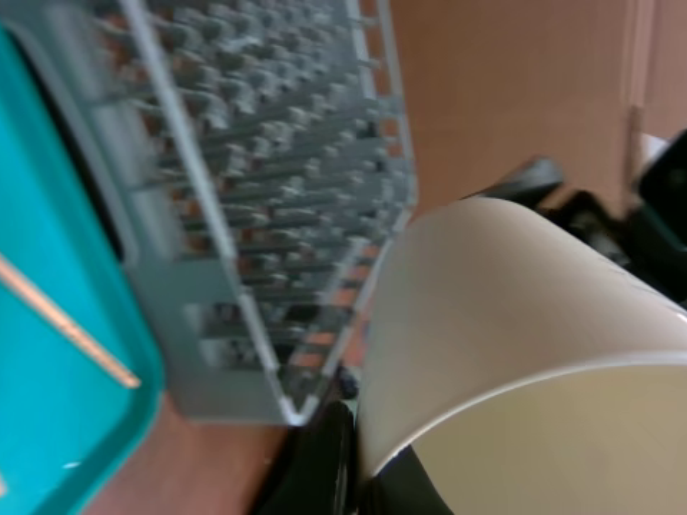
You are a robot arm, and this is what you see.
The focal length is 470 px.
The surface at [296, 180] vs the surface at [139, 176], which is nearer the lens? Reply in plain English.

The surface at [139, 176] is closest.

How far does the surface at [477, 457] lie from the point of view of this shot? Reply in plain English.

Estimated at 114 millimeters.

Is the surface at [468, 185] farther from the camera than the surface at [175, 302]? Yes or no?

yes

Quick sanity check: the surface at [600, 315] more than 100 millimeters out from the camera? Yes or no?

no

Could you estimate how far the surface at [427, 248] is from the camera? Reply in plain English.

The camera is 106 millimeters from the surface at [427, 248].

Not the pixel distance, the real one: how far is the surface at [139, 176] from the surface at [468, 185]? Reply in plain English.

I'd say 663 millimeters.

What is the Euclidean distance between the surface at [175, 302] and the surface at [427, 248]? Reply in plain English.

Looks like 262 millimeters.

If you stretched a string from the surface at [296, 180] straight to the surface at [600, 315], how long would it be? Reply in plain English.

Estimated: 472 millimeters.

